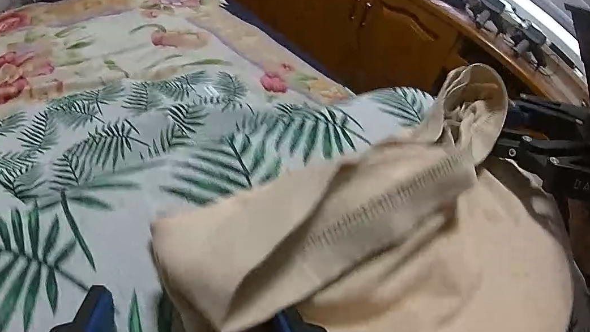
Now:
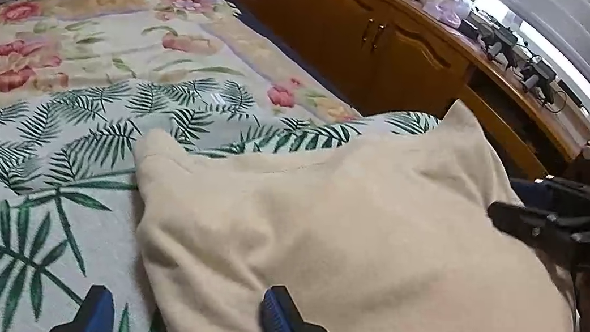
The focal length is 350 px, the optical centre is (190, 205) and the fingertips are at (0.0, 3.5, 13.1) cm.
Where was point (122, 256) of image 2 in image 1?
[130, 250]
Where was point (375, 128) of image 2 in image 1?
[366, 110]
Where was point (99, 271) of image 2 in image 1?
[109, 265]
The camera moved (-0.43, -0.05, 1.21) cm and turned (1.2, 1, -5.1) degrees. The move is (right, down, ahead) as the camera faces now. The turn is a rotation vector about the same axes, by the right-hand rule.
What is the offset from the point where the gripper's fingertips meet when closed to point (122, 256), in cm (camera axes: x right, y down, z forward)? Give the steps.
Match in image 1: (130, 250)
Lens distortion: small
With the camera's turn undone = (130, 250) rotated by (-1.2, -1, 5.1) degrees = (119, 252)
Parallax in y = 252 - 256 = -4 px, too small to triangulate
Estimated depth ≈ 14.4 cm
Right of the camera = (x - centre x) · depth / focal length = (122 - 190) · 14.4 / 350 = -2.8 cm
Down from the camera = (y - centre y) · depth / focal length = (256 - 205) · 14.4 / 350 = 2.1 cm
From the fingertips = (right, down, depth) - fingertips = (-2.8, 2.1, 14.4) - (0.0, 3.5, 13.1) = (-2.8, -1.4, 1.3) cm
If I closed now, would that point be between the fingertips? no
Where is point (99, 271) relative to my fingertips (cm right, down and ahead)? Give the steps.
Match in image 1: (109, 265)
Lens distortion: small
With the camera's turn undone = (109, 265) rotated by (-1.2, -1, 5.1) degrees = (97, 265)
Parallax in y = 265 - 271 = -6 px, too small to triangulate
Estimated depth ≈ 13.8 cm
Right of the camera = (x - centre x) · depth / focal length = (99 - 190) · 13.8 / 350 = -3.6 cm
Down from the camera = (y - centre y) · depth / focal length = (271 - 205) · 13.8 / 350 = 2.6 cm
From the fingertips = (right, down, depth) - fingertips = (-3.6, 2.6, 13.8) - (0.0, 3.5, 13.1) = (-3.6, -0.9, 0.7) cm
If I closed now, would that point be between the fingertips? maybe
